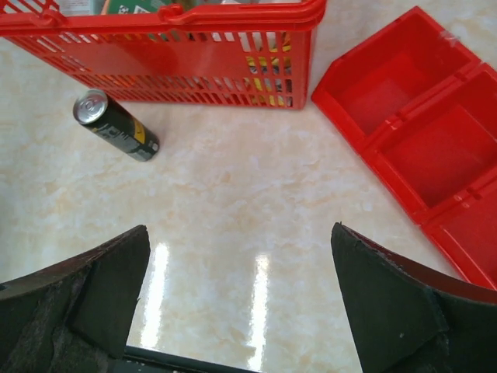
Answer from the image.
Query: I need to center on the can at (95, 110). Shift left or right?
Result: Left, as far as I can tell.
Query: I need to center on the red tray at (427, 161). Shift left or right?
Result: Right, as far as I can tell.
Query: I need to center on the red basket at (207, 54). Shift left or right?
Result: Left, as far as I can tell.
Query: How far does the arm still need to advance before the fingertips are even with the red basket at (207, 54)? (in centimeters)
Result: About 27.8 cm along the axis.
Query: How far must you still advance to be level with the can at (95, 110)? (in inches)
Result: It's 10.3 in.
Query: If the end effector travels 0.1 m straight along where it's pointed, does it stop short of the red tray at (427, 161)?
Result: Yep.
